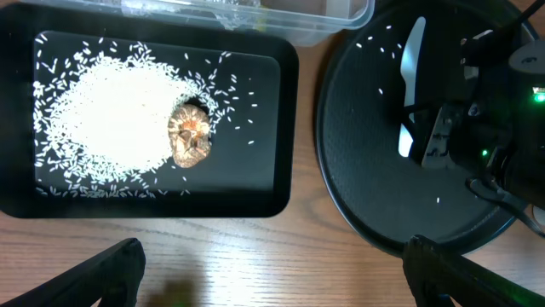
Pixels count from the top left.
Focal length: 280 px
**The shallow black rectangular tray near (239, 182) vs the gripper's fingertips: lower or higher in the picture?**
higher

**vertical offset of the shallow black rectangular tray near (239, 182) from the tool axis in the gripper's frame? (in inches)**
down by 3.9 in

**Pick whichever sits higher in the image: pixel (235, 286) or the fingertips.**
the fingertips

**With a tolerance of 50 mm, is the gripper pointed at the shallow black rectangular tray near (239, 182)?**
no

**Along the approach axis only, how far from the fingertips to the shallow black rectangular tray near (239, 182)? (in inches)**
8.1 in

